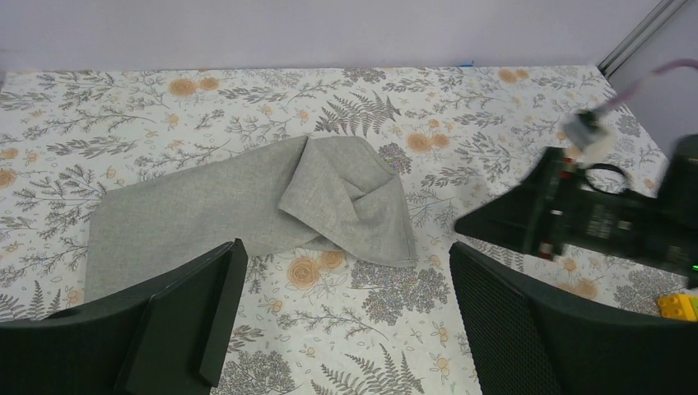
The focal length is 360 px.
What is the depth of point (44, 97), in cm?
50.1
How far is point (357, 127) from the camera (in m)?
0.576
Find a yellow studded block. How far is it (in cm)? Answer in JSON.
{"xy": [677, 304], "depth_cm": 48.6}
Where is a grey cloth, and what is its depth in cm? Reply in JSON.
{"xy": [309, 193], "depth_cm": 43.0}
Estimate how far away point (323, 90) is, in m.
0.605
